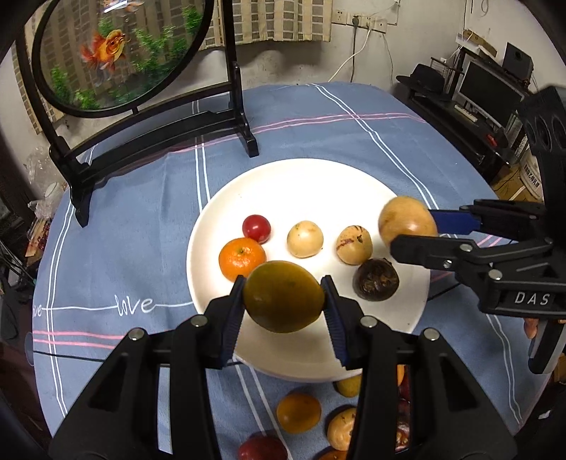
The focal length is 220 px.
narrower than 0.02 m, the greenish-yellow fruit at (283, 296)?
No.
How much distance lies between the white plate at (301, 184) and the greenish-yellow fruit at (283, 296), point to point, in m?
About 0.204 m, straight-line.
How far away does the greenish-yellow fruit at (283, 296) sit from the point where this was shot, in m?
0.092 m from the camera.
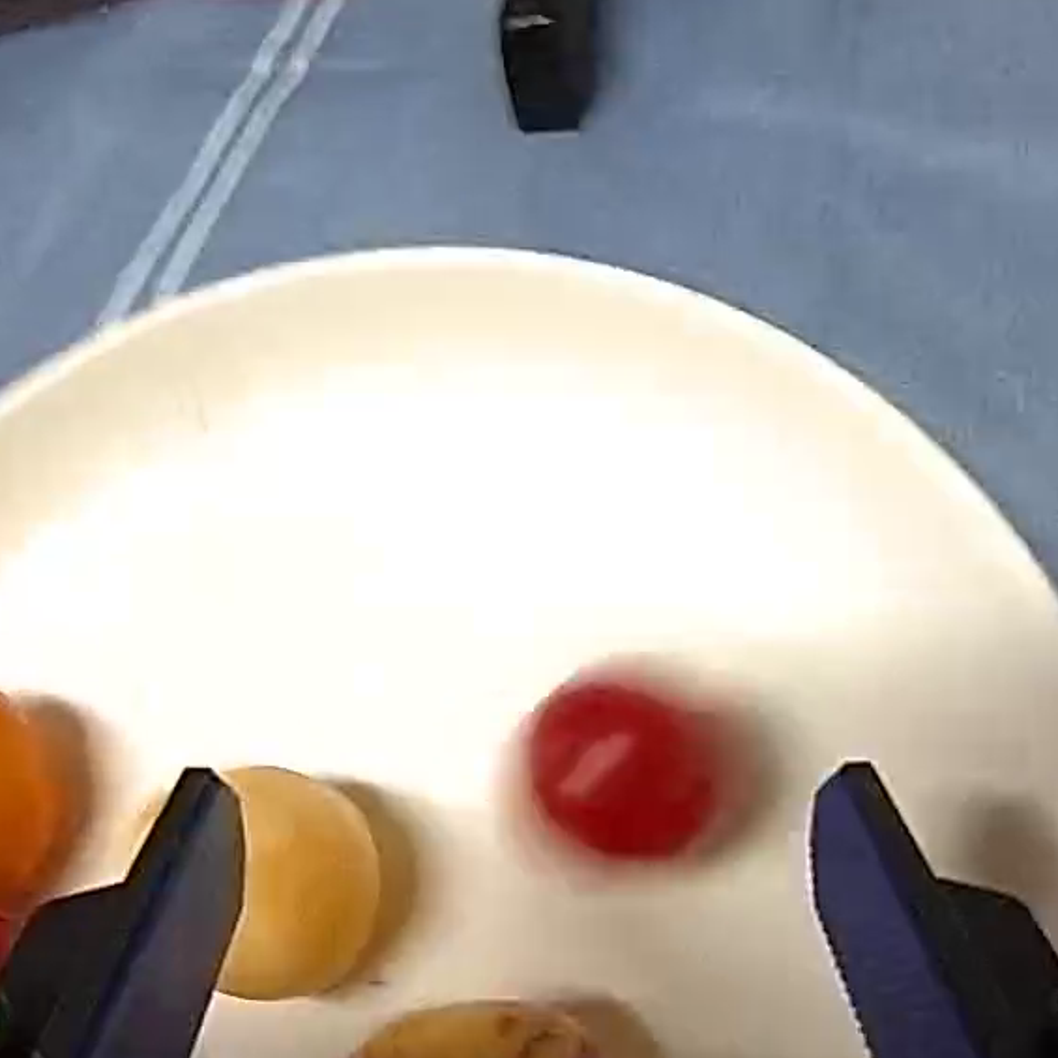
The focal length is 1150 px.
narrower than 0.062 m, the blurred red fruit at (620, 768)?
Yes.
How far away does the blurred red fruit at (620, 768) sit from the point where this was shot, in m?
0.156 m from the camera.
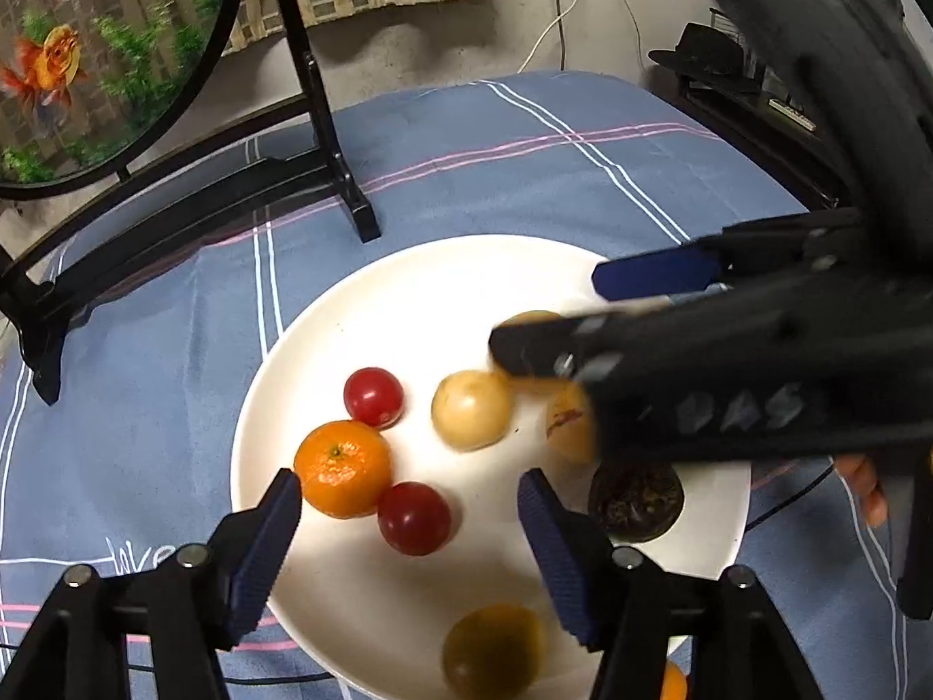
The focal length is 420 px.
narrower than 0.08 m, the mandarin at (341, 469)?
Yes.
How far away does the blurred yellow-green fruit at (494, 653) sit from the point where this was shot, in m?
0.119 m from the camera.
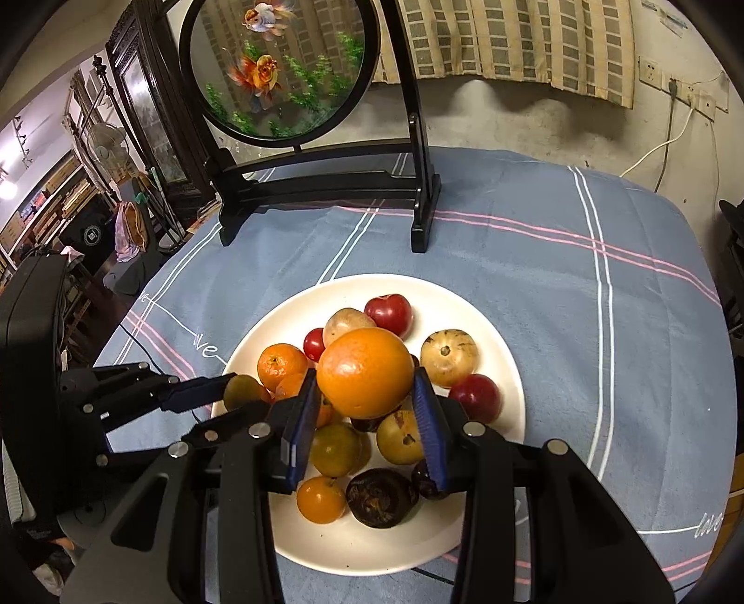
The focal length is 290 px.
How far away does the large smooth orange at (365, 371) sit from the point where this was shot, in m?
0.102 m from the camera.
